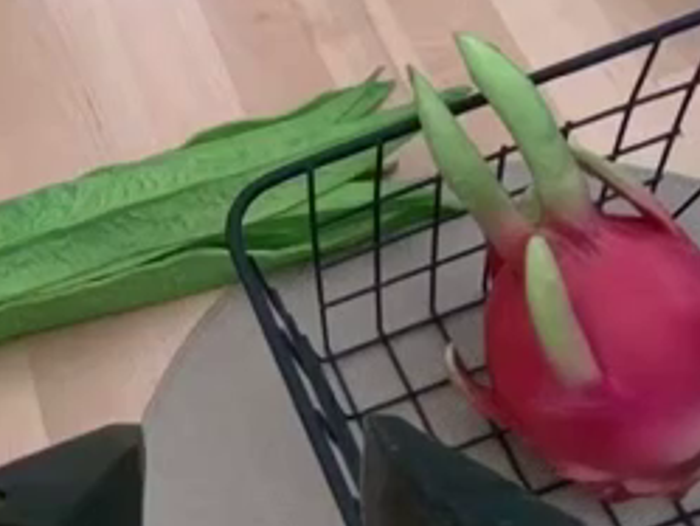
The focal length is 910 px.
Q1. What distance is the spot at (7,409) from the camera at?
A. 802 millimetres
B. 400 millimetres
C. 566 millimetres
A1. B

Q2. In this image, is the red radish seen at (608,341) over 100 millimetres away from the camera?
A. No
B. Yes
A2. B

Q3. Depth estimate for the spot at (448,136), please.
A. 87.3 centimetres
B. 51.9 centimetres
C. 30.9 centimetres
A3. C

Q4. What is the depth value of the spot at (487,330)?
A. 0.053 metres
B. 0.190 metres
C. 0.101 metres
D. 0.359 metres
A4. D

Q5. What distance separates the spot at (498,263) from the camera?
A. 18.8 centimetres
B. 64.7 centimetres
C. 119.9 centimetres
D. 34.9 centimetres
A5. D

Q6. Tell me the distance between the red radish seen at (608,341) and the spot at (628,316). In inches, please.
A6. 0.4 inches

